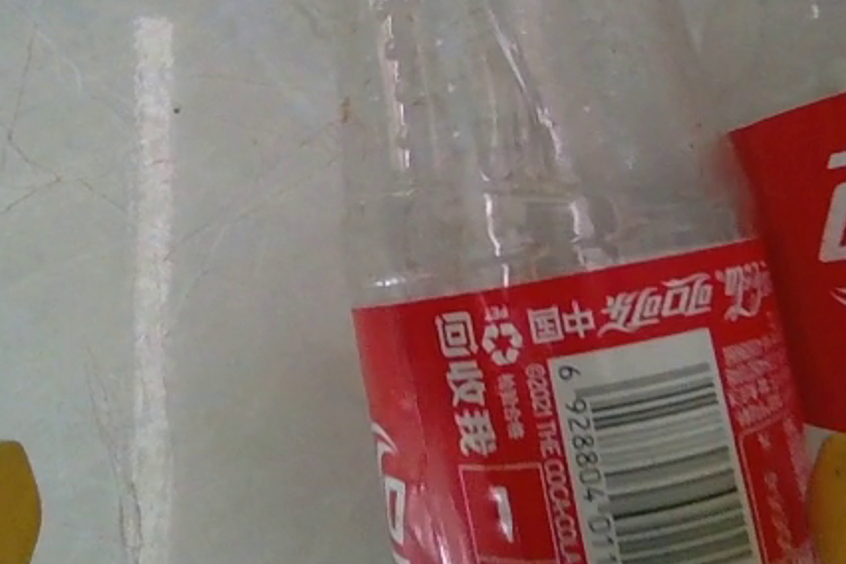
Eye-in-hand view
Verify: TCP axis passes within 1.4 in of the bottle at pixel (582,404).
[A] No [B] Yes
B
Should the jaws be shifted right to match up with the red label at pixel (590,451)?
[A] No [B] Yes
B
